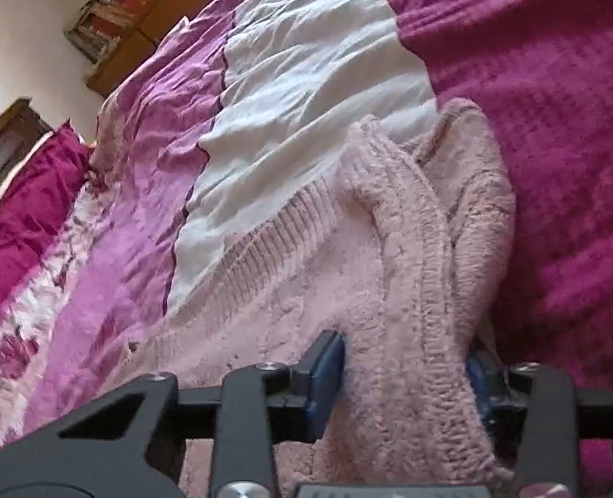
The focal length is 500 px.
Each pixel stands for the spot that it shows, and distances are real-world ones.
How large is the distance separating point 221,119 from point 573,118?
0.536 m

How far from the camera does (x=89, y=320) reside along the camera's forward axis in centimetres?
62.5

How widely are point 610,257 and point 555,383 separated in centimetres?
7.7

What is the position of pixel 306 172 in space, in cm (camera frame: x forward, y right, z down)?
(35.8, 0.0, -5.3)

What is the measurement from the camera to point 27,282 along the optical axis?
1.034m

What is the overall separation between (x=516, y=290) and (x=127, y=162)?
98.9 cm

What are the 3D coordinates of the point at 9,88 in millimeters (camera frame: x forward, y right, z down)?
(1983, -1397, -693)

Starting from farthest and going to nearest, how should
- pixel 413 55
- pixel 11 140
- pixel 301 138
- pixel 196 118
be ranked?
pixel 11 140 → pixel 196 118 → pixel 301 138 → pixel 413 55

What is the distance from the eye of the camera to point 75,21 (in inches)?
95.98

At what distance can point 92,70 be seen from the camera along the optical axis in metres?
2.432

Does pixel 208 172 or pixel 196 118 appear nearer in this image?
pixel 208 172

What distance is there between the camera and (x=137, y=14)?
2.312 meters

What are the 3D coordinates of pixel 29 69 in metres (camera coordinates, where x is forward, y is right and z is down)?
(2.144, -1.397, -0.837)

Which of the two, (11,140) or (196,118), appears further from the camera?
(11,140)

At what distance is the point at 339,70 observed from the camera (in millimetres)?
377

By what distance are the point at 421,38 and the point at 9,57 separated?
246.5cm

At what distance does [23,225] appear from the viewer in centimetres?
116.5

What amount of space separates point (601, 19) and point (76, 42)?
2898 mm

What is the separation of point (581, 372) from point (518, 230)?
65 mm

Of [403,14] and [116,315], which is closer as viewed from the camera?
[403,14]

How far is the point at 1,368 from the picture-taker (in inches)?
33.45

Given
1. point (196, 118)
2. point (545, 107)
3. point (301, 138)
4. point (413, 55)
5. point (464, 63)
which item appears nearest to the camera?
point (545, 107)

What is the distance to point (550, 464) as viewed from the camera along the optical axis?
0.061 m
